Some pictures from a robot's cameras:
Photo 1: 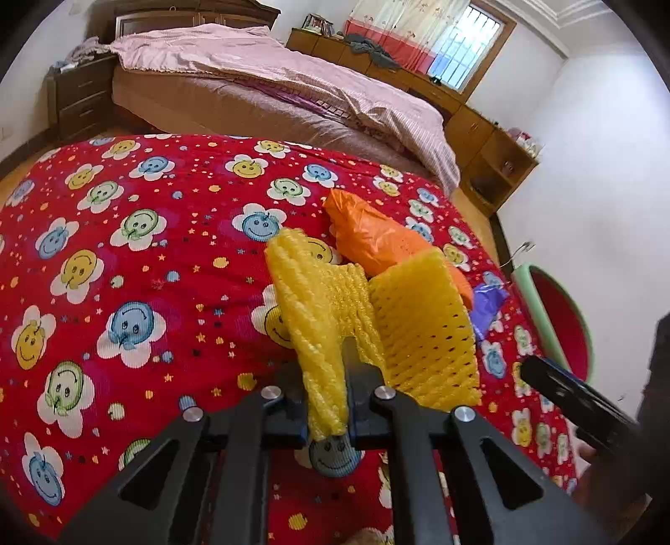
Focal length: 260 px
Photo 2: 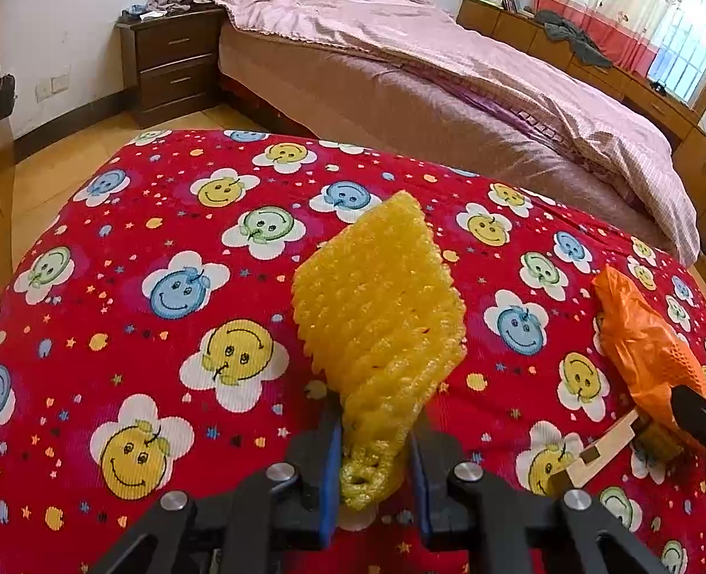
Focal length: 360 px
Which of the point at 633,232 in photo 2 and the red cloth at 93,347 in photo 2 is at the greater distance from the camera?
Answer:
The point at 633,232 in photo 2
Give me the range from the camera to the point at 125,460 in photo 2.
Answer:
9.4 cm
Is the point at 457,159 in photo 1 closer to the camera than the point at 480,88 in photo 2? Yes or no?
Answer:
No
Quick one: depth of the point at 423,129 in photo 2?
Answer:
83.5 cm
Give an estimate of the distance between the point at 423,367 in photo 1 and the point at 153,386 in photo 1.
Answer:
12.4 cm
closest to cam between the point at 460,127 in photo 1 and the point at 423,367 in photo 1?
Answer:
The point at 423,367 in photo 1
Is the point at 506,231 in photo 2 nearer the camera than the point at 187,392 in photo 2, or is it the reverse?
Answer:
The point at 187,392 in photo 2
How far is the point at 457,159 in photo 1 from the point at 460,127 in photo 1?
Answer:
39.6 cm
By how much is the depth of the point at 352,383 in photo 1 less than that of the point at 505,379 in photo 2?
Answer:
5.5 cm
